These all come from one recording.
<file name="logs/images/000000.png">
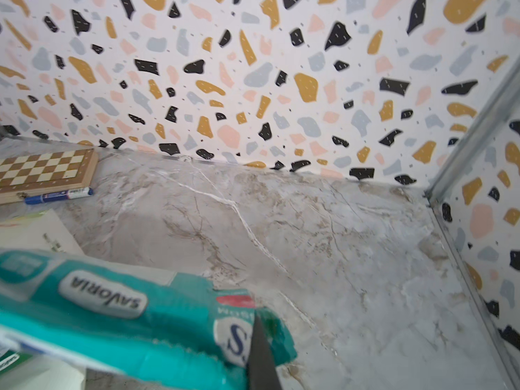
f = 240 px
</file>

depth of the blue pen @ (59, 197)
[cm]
47.6 centimetres
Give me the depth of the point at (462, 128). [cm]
49.0 centimetres
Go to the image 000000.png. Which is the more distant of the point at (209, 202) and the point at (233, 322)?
the point at (209, 202)
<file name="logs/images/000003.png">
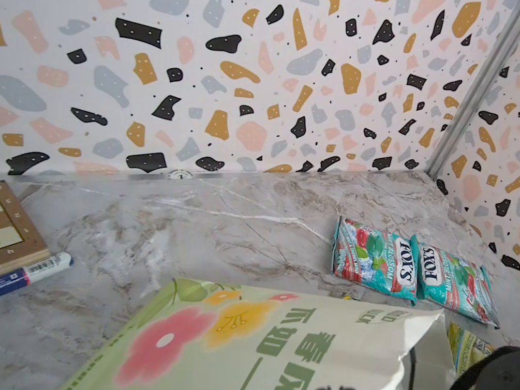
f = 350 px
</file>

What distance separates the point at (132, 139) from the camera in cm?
60.6 centimetres
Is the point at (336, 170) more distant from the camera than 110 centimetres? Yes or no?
no
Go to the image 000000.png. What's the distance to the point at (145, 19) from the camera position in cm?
43.4 centimetres
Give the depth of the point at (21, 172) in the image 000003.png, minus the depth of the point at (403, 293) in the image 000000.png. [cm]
20.1 centimetres
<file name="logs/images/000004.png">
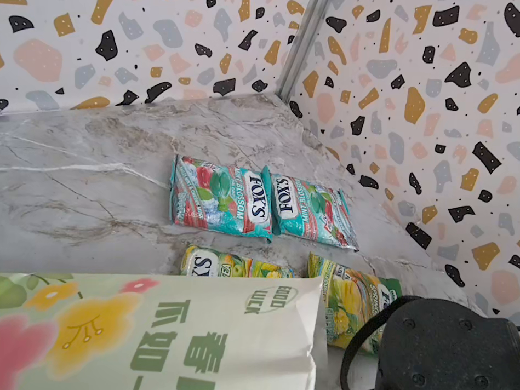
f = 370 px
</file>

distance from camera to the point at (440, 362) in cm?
16.3 centimetres
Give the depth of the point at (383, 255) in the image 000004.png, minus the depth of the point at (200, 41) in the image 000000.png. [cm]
16.3 centimetres
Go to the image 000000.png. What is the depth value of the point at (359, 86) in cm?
46.4 centimetres
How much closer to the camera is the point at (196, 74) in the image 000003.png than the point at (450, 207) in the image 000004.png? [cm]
11.3 centimetres
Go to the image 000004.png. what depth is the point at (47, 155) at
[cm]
51.6 centimetres
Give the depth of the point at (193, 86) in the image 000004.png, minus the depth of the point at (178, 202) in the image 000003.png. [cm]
15.9 centimetres
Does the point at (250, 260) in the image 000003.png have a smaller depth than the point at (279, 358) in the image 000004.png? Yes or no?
no
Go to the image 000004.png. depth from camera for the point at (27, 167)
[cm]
49.2 centimetres
